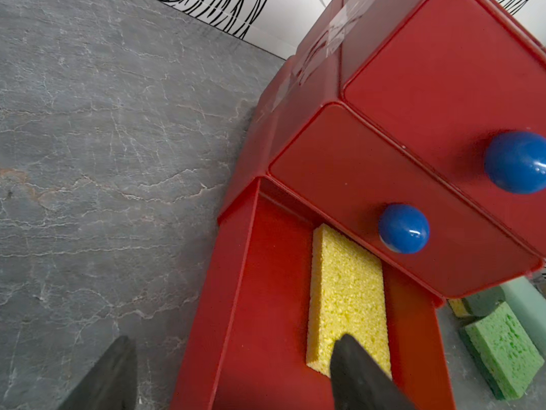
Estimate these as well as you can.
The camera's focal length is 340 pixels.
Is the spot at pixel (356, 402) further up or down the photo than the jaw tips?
down
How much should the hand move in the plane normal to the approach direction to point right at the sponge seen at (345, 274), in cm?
10.4 right; 14.5 down
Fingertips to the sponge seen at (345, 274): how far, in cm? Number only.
24.7
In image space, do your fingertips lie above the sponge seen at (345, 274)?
no
